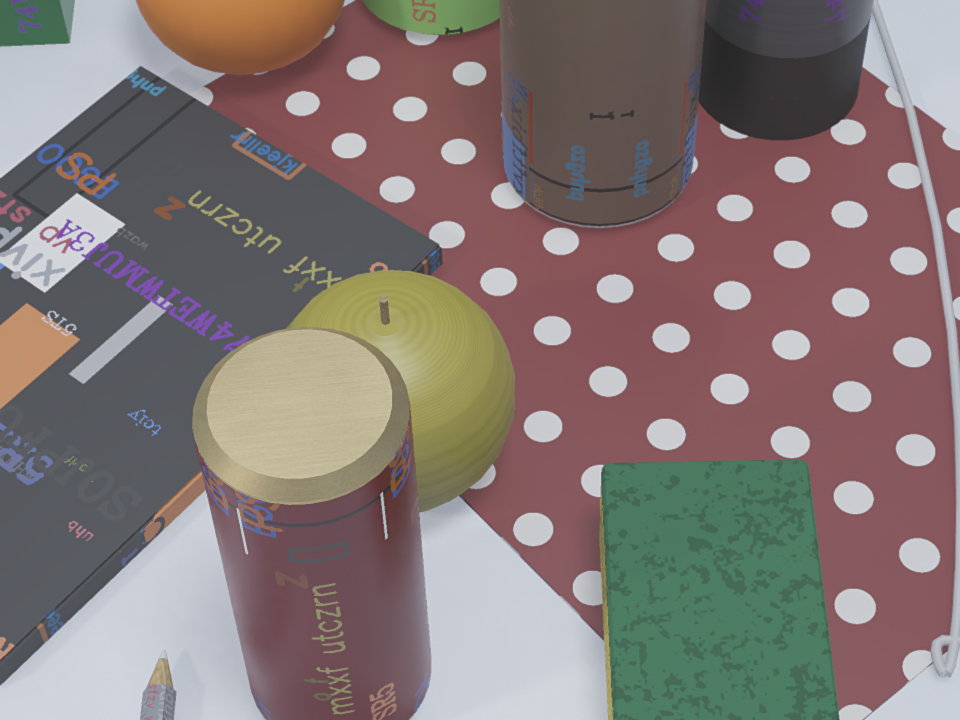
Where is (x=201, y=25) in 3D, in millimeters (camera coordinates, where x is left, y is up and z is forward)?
(95, 115, 722)

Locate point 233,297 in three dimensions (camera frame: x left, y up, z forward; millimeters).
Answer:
(81, 20, 691)

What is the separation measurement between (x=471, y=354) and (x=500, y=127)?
16.1cm

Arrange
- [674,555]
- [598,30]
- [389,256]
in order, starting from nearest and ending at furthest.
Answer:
[674,555] < [598,30] < [389,256]

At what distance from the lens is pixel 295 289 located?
692 millimetres

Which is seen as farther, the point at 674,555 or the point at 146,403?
the point at 146,403

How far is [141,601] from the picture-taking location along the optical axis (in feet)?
2.077

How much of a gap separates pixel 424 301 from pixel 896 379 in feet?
0.536

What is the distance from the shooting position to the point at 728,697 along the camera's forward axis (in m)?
0.568

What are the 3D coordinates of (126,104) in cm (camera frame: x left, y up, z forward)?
(12.5, 9.0, 74.6)

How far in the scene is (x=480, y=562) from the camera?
63.9 centimetres

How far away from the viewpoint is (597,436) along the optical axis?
665 millimetres

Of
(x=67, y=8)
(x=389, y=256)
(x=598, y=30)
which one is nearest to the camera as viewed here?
(x=598, y=30)

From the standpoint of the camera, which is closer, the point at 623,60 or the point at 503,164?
the point at 623,60

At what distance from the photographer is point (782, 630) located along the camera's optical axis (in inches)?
22.84

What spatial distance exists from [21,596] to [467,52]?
27.0 cm

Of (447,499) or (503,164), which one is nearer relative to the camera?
(447,499)

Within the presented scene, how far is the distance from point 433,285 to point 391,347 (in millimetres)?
30

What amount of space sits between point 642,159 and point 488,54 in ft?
0.347

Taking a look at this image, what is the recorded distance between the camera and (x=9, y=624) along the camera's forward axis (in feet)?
2.024

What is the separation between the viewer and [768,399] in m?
0.672

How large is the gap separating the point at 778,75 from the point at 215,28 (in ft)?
0.632

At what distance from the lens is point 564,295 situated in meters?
0.700
